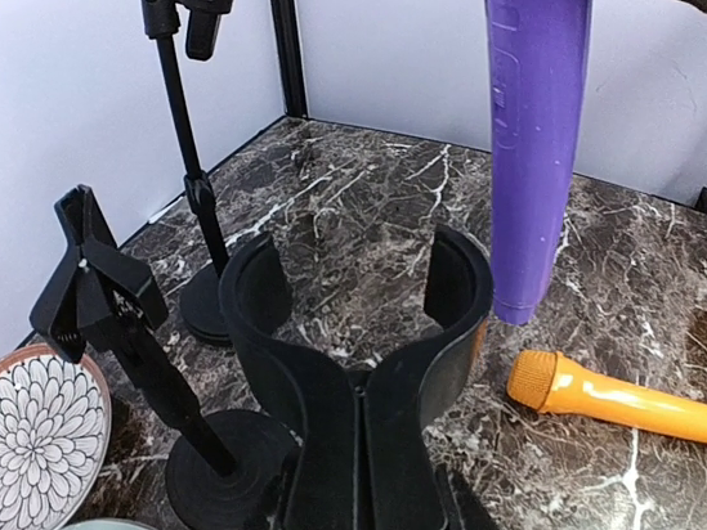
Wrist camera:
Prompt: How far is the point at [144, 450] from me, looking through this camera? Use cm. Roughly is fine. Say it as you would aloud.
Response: thirty-two centimetres

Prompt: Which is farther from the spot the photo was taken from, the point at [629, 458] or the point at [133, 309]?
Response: the point at [629, 458]

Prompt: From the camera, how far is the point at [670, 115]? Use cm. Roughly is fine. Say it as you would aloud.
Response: forty-nine centimetres

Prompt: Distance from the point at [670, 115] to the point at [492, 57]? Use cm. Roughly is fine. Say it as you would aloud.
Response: fifty-seven centimetres

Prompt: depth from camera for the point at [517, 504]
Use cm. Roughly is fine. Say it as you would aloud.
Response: twenty-seven centimetres

